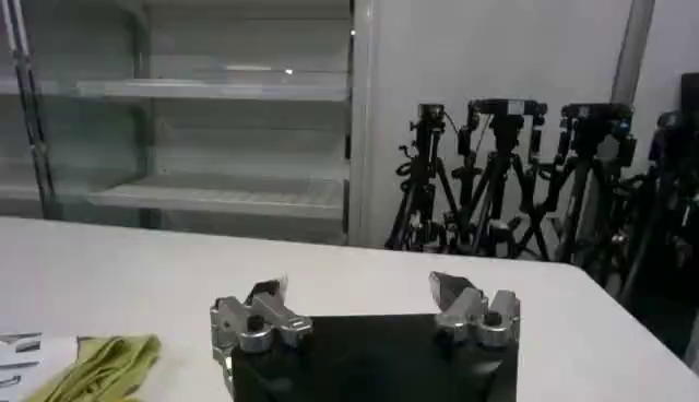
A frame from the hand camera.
If you measured straight from the spot at (x=417, y=197) to the spot at (x=284, y=131) with a ruler, what would you get? No need to be exact. -> ~0.7 m
Order the spot at (x=540, y=119) and the spot at (x=209, y=263) by distance to the camera: which is closest? -> The spot at (x=209, y=263)
Distance of the spot at (x=417, y=197) from camera < 0.6 m? Yes or no? -> No
Estimate how far from the lens the spot at (x=647, y=162) is. No need to be exact. -> ~1.5 m
